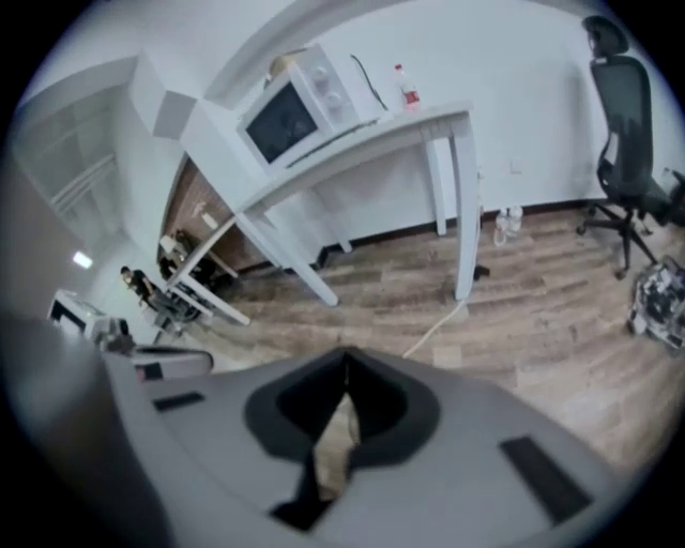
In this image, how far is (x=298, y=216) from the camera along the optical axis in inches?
45.58

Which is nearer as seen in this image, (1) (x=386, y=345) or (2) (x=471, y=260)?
(2) (x=471, y=260)

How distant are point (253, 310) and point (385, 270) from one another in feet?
4.301

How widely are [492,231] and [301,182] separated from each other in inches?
45.39

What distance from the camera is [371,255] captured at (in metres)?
1.192

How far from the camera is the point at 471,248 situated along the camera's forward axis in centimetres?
47.0

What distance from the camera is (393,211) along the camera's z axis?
3.372 ft

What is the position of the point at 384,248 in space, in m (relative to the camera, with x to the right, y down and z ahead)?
(0.283, -0.147, 1.175)

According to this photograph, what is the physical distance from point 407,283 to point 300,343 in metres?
0.757

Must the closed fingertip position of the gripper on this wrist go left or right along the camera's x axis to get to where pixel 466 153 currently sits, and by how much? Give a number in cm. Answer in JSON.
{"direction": "right", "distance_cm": 29.2}

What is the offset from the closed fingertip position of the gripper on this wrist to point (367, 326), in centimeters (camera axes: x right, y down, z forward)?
(11.7, 26.2, 71.6)

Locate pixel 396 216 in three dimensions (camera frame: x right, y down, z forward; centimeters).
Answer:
(34.2, -35.8, 105.0)

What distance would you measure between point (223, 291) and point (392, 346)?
2663mm

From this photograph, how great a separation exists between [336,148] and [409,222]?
86.3cm

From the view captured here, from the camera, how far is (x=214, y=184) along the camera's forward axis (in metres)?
0.886

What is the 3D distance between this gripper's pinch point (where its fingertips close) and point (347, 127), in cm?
48.9

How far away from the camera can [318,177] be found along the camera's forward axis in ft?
1.371

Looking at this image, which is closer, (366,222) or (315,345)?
(315,345)

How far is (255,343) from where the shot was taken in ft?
3.627

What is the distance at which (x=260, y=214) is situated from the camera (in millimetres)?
589

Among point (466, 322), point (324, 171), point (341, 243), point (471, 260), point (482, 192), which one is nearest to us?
point (324, 171)

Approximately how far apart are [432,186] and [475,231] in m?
0.532

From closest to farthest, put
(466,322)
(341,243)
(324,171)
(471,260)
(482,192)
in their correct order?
(324,171) → (471,260) → (466,322) → (482,192) → (341,243)

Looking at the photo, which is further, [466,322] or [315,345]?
[315,345]

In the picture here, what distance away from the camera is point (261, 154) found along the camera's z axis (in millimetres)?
488

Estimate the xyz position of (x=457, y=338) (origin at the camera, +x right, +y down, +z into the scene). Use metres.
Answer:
(0.479, 0.307, 0.580)

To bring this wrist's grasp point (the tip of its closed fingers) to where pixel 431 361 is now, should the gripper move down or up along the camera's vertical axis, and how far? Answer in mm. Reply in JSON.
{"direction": "down", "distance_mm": 341}
